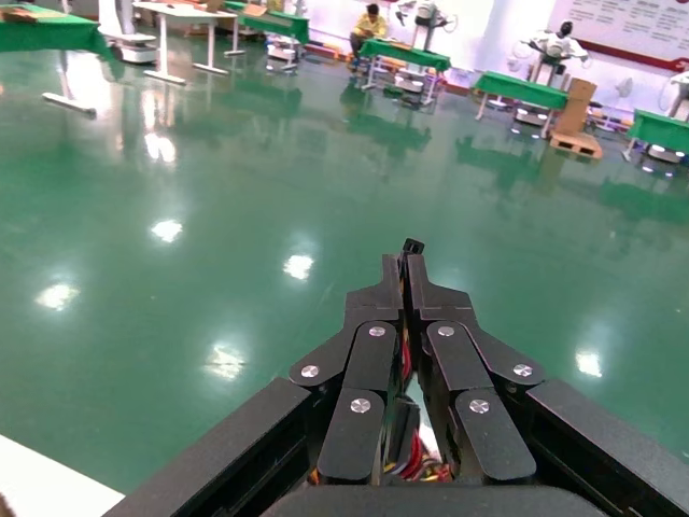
(1) Which has more distance from the camera: pixel (531, 117) or pixel (118, 59)?
Solution: pixel (531, 117)
(2) Is the distance from the camera to pixel (384, 149) smaller than the distance from the camera to pixel (310, 309)?
Solution: No
(3) What's the z-distance of pixel (74, 349) from the camera? I need it in cm. Digits only.
Solution: 177
(4) What's the z-distance of pixel (552, 80) from the camera? I need it in cm. Digits only.
Solution: 635
(5) How far off is pixel (168, 59) from whoever took this picture? I need it in cm. Digits only.
Solution: 582
